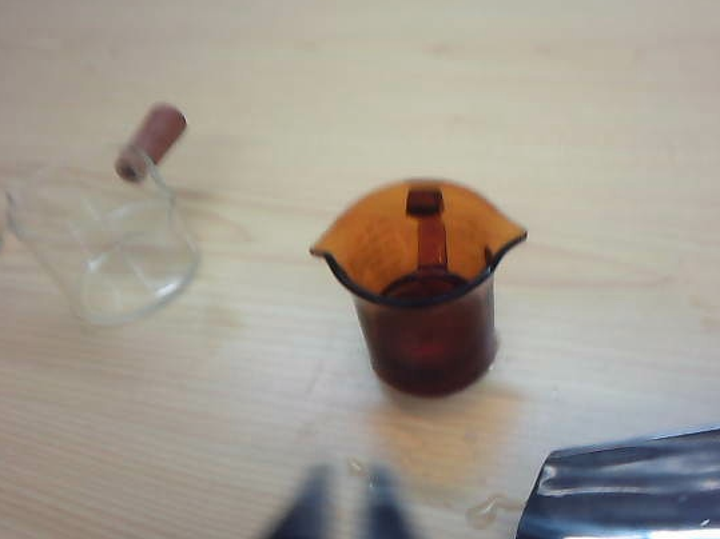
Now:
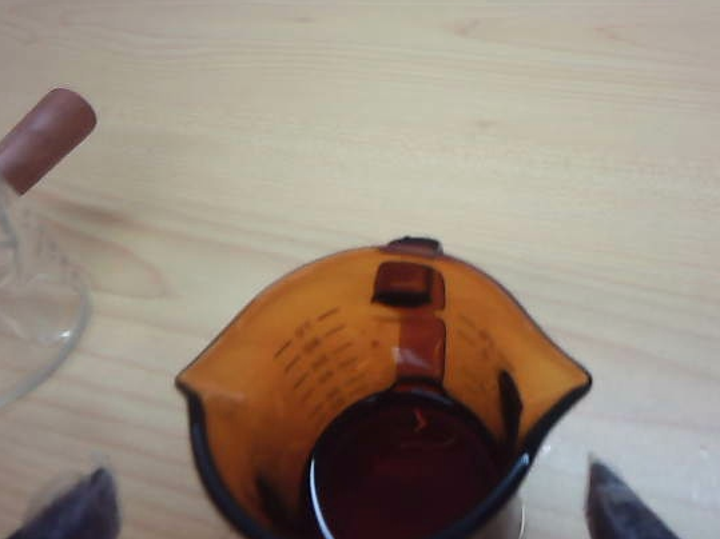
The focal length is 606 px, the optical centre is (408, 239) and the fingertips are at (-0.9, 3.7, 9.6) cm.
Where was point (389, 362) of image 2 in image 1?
[414, 253]
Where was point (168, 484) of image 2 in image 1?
[280, 343]
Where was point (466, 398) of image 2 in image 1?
[460, 270]
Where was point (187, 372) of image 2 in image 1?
[321, 245]
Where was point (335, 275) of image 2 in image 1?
[386, 197]
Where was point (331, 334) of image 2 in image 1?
[383, 233]
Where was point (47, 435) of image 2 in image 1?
[190, 325]
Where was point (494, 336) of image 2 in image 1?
[477, 222]
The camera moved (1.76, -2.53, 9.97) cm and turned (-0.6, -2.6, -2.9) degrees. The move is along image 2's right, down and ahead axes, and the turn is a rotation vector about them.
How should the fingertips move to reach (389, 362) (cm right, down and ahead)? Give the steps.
In image 1: (414, 253)
Lens distortion: small
Corrected for the turn = (414, 253) rotated by (0.6, 2.6, 2.9) degrees = (441, 248)
Disparity in y = 248 - 362 = -114 px
Pixels from centre = 248 - 239 = 9 px
Depth = (focal length × move down - pixels from centre × move ahead) / disparity = (606 × (-2.53) - 9 × 9.97) / (-114) = (-1533.18 - 89.73) / (-114) = -1622.91 / (-114) = 14.2 cm
Right of the camera = (x - centre x) × depth / focal length = (389 - 408) × 14.2 / 606 = -0.4 cm
Down from the camera = (y - centre y) × depth / focal length = (362 - 239) × 14.2 / 606 = 2.9 cm
Offset = (right, down, depth) - fingertips = (-0.4, 2.9, 14.2) - (-0.9, 3.7, 9.6) = (0.5, -0.8, 4.6) cm
Between the fingers? no
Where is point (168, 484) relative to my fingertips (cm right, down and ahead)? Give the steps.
In image 1: (280, 343)
Lens distortion: small
Corrected for the turn = (280, 343) rotated by (0.6, 2.6, 2.9) degrees = (304, 330)
Disparity in y = 330 - 484 = -154 px
Pixels from centre = 330 - 239 = 91 px
Depth = (focal length × move down - pixels from centre × move ahead) / disparity = (606 × (-2.53) - 91 × 9.97) / (-154) = (-1533.18 - 907.27) / (-154) = -2440.45 / (-154) = 15.8 cm
Right of the camera = (x - centre x) × depth / focal length = (168 - 408) × 15.8 / 606 = -6.3 cm
Down from the camera = (y - centre y) × depth / focal length = (484 - 239) × 15.8 / 606 = 6.4 cm
Offset = (right, down, depth) - fingertips = (-6.3, 6.4, 15.8) - (-0.9, 3.7, 9.6) = (-5.4, 2.7, 6.2) cm
Between the fingers? no
